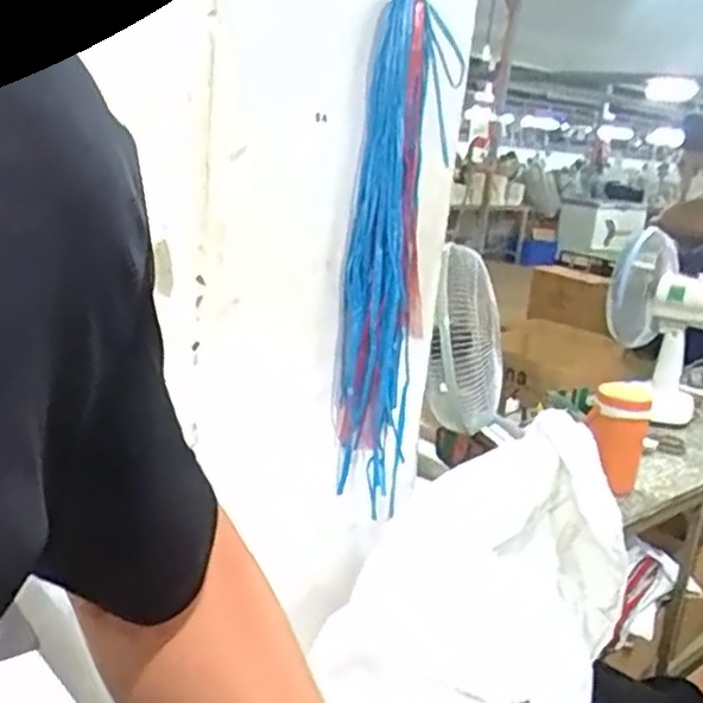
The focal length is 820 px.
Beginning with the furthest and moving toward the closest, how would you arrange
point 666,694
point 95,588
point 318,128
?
1. point 666,694
2. point 318,128
3. point 95,588

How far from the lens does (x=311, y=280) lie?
3.799ft

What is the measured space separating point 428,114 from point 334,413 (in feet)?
1.501

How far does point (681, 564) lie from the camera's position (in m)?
2.358

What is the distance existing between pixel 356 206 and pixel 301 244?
96 millimetres

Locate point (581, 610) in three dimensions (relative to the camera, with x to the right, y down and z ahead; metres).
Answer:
(0.360, 0.407, 1.279)

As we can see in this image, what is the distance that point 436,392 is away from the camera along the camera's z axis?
1.539 m

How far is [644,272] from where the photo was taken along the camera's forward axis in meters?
2.653

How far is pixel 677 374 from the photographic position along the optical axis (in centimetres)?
268.2

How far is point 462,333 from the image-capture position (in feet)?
4.992

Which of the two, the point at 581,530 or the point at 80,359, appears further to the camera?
the point at 581,530

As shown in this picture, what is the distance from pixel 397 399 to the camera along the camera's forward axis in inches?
50.67

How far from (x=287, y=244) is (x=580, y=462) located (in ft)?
1.830

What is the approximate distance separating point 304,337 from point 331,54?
387mm

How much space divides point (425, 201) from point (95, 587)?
3.158 feet

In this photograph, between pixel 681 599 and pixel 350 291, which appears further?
pixel 681 599

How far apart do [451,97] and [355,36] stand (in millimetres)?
167

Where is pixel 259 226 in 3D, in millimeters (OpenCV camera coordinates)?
(-128, -174, 1130)

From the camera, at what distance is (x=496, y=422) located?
5.627 feet

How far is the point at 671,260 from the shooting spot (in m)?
2.536

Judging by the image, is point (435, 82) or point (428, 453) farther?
point (428, 453)

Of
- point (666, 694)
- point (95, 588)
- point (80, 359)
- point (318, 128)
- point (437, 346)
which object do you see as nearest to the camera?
point (80, 359)

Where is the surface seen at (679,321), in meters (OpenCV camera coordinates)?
(0.961, -0.089, 2.401)
